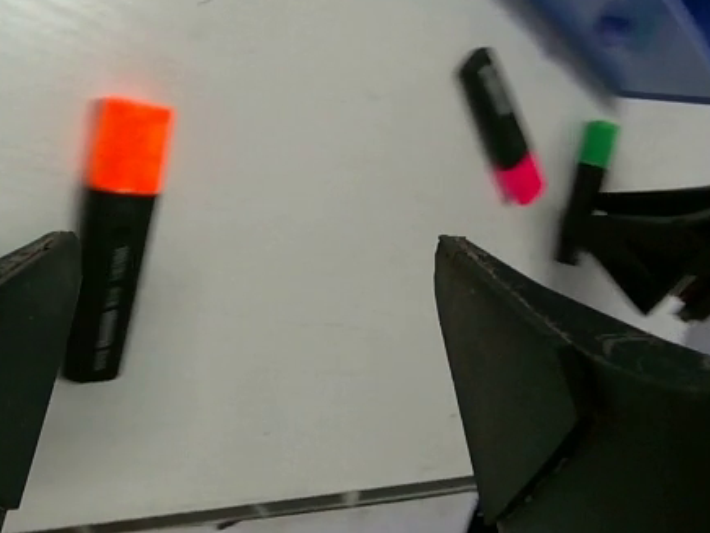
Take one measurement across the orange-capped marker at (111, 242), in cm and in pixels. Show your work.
True span ~ 10.4 cm
Endpoints: (88, 382), (135, 99)
Span in pixels = sqrt((135 - 88)**2 + (382 - 99)**2) = 287 px
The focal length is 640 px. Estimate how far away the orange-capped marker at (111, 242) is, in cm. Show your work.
Depth = focal length * true span / span in pixels = 640 * 10.4 / 287 = 23.2 cm
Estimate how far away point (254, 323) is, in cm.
29.2
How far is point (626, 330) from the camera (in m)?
0.090
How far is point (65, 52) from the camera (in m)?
0.219
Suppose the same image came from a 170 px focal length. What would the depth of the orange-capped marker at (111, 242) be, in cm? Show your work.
Depth = focal length * true span / span in pixels = 170 * 10.4 / 287 = 6.2 cm
